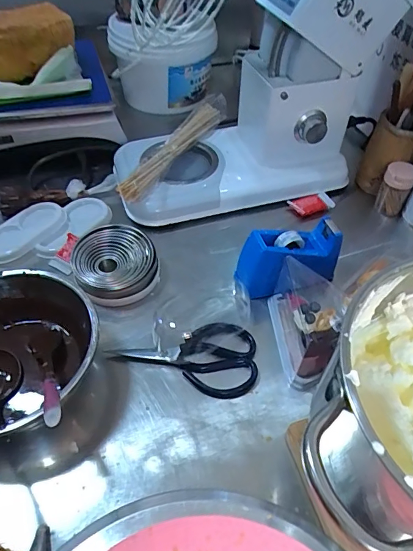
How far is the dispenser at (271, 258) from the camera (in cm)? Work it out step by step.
Edges: (236, 268), (341, 247)
True size across the line of sight ~ 15.3 cm
Apparent size = sqrt((341 - 236)**2 + (268 - 247)**2) = 107 px
Focal length ~ 420 px
Depth = focal length * true size / apparent size = 420 * 15.3 / 107 = 60.1 cm
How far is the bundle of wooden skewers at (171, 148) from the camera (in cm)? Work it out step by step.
Edges: (123, 199), (225, 98)
True size across the line of sight ~ 26.0 cm
Apparent size = sqrt((225 - 123)**2 + (199 - 98)**2) = 144 px
Depth = focal length * true size / apparent size = 420 * 26.0 / 144 = 75.8 cm
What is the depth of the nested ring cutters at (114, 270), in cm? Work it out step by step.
Edges: (70, 264), (159, 264)
True size across the line of sight ~ 13.0 cm
Apparent size = 159 - 70 = 89 px
Depth = focal length * true size / apparent size = 420 * 13.0 / 89 = 61.3 cm
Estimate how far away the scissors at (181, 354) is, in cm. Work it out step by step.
Edges: (109, 351), (233, 399)
True size across the line of sight ~ 17.3 cm
Apparent size = sqrt((233 - 109)**2 + (399 - 351)**2) = 133 px
Depth = focal length * true size / apparent size = 420 * 17.3 / 133 = 54.6 cm
